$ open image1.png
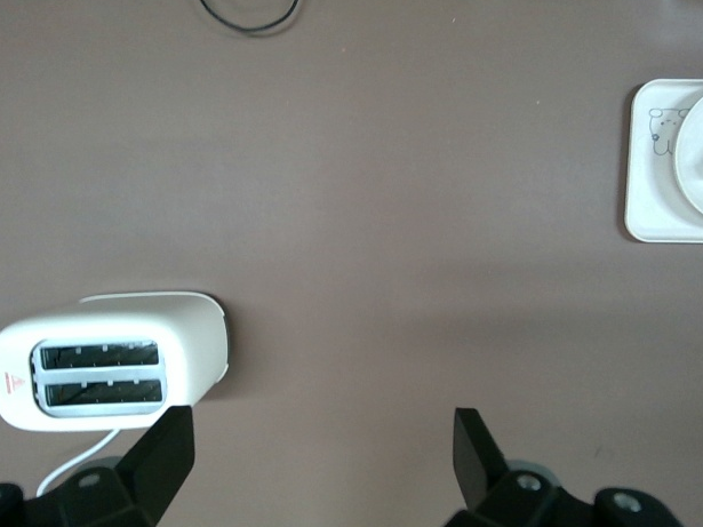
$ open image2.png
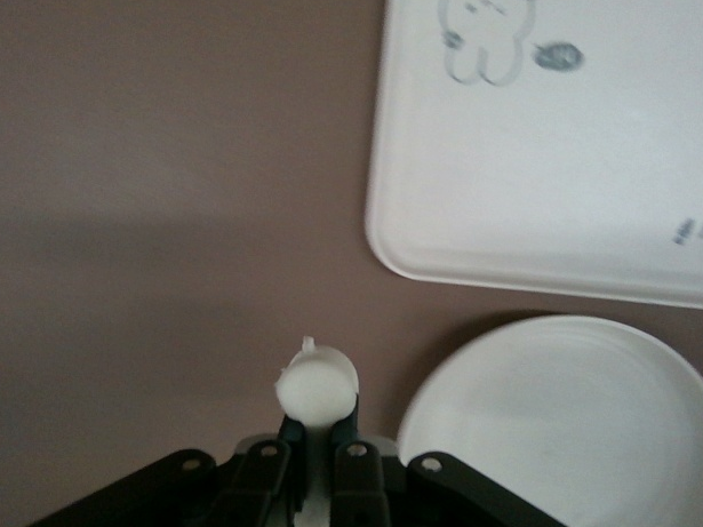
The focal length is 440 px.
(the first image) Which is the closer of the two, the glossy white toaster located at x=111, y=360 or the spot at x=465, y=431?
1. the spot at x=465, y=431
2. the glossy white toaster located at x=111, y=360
1
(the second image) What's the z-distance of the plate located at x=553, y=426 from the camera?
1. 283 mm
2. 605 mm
1
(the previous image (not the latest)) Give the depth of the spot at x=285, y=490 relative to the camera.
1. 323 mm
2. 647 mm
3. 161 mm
2
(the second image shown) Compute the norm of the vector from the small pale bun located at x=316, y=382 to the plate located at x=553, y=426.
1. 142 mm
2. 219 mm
2
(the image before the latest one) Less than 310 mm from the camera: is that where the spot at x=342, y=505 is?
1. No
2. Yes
1
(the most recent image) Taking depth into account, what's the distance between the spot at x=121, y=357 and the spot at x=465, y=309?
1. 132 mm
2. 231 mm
2
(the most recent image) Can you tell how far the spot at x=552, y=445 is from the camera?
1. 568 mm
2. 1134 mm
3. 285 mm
3
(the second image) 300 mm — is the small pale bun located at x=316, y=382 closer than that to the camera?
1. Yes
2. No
1
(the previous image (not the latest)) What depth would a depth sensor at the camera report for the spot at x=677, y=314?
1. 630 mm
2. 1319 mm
1
